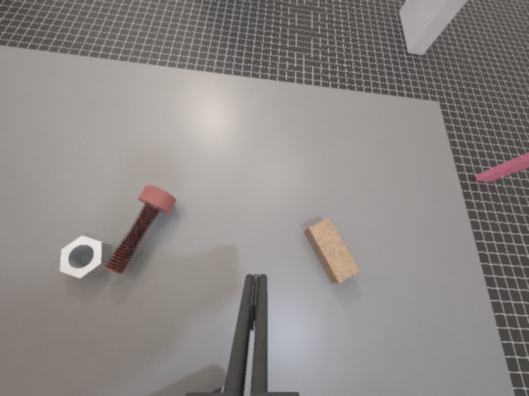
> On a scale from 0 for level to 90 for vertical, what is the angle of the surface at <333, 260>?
1 deg
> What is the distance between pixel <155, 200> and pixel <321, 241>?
192 mm
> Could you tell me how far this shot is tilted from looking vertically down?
20 deg
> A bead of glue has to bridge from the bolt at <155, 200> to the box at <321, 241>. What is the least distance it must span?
162 mm
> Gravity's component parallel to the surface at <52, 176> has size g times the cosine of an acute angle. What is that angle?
90 deg
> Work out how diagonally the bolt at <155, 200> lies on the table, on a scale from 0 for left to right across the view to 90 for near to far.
68 deg
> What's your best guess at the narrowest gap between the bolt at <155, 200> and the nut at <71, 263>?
5 mm
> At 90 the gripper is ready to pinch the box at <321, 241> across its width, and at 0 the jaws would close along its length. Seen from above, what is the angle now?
65 deg
